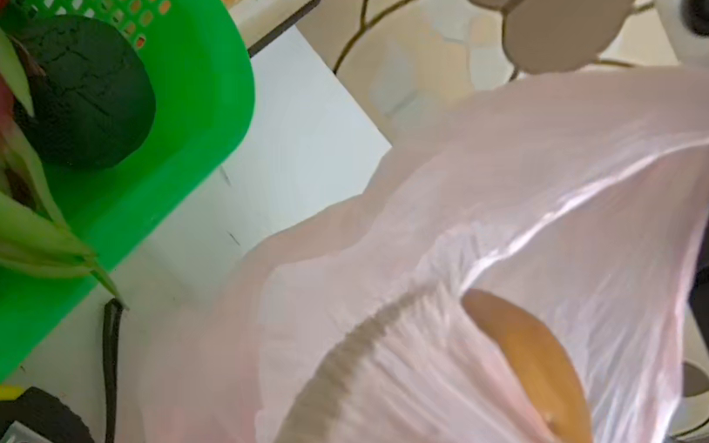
Distance between the spot at x=7, y=56 and the spot at x=591, y=52 please
Report lengths in cm. A rough figure will do.
Answer:
43 cm
Of the two, the spot at x=97, y=431 and the spot at x=591, y=52, which is closest to the camera?
Answer:
The spot at x=97, y=431
How far from the spot at x=419, y=5 is the spot at x=115, y=345 (cm)? A rough figure will do.
Answer:
38 cm
How do the spot at x=7, y=56 and the spot at x=299, y=68 compare, which is closer to the camera?
Answer:
The spot at x=7, y=56
depth from camera for the spot at x=137, y=91
Report lengths in cm. A rough figure will do.
Answer:
32 cm
How far is the spot at x=115, y=345 from me, looking through this camera (cm)? A rough figure will do.
Answer:
32 cm
What's the camera depth reading for the spot at x=419, y=5 (cm)? A rough figure will do.
Answer:
55 cm
